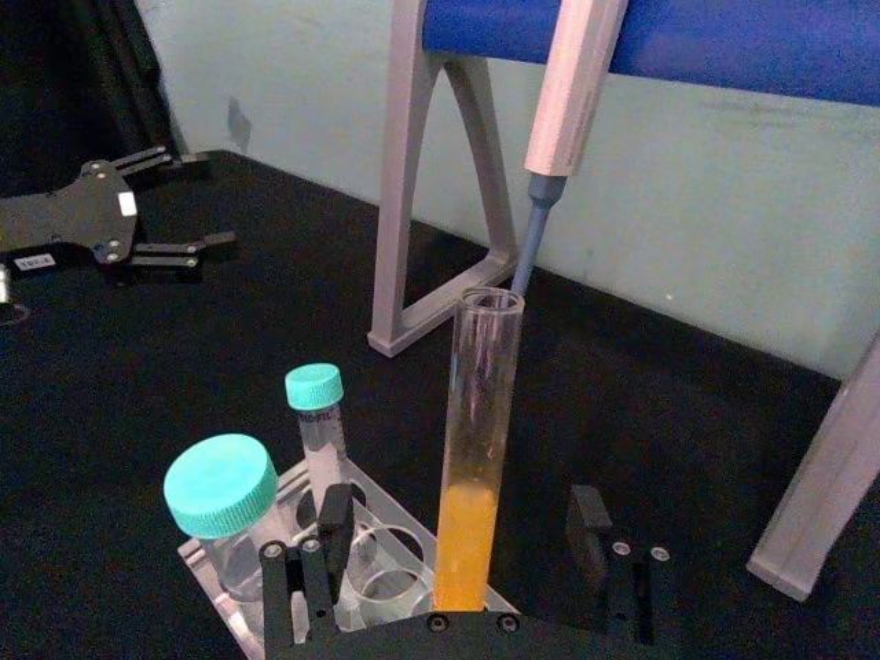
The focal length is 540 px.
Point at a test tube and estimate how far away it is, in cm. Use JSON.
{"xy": [487, 312], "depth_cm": 13.6}
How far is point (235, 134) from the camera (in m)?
0.769
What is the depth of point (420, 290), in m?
0.475
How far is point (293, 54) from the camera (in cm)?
59.5
